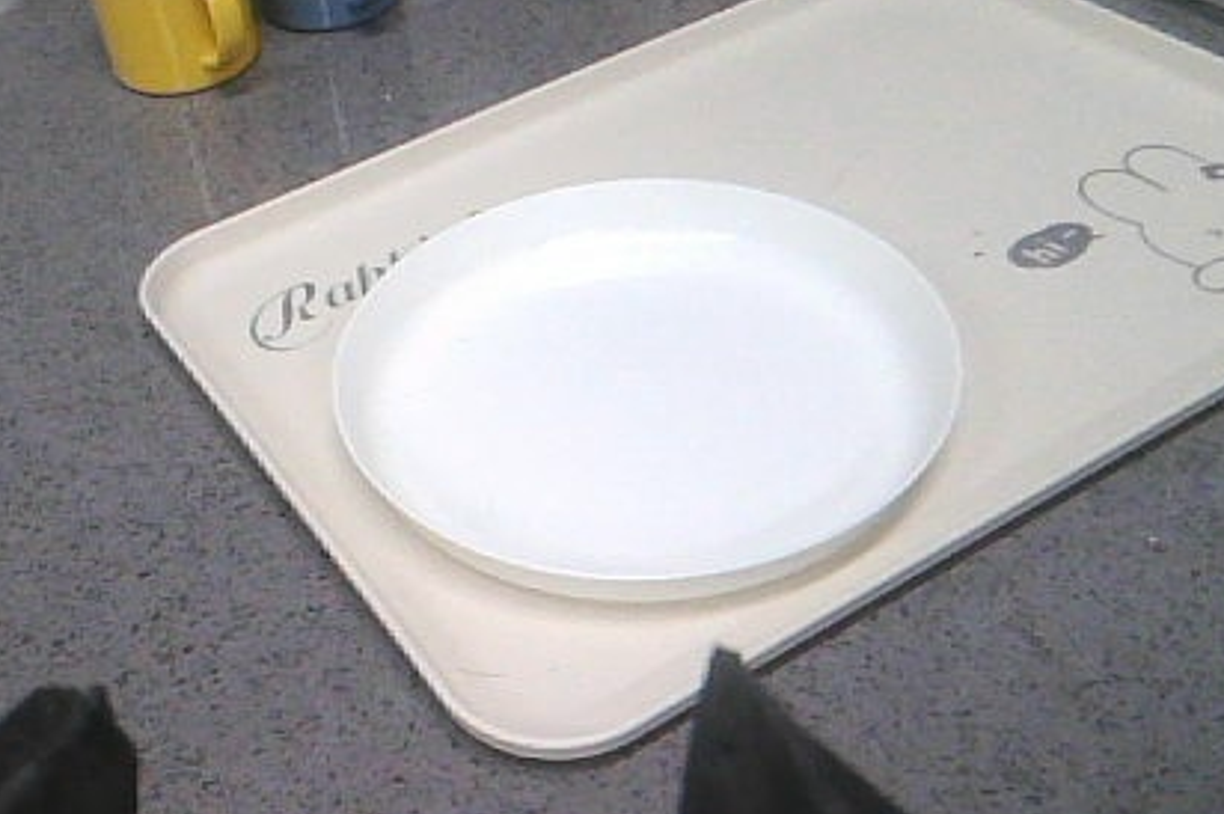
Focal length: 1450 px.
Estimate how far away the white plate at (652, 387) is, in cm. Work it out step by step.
Physical span ≈ 18.1 cm
Edge pixels: (334, 389), (958, 389)
Span in the image = 958 - 334 = 624 px
Depth = focal length · physical span / span in the image = 1450 · 18.1 / 624 = 42.1 cm
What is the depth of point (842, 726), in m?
0.35
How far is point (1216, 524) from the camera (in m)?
0.38
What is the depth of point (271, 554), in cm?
41.9
